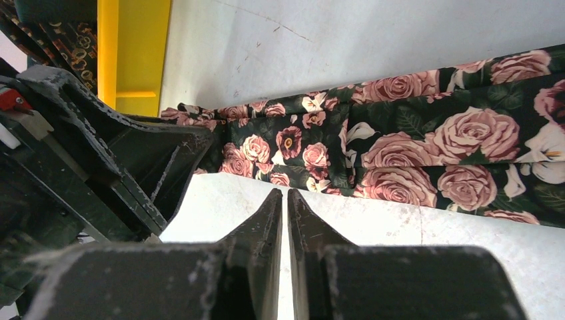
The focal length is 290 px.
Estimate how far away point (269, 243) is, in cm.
8.0
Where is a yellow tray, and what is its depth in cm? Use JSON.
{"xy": [132, 19], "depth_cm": 23.9}
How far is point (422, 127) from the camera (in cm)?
13.3
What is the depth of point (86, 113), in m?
0.123
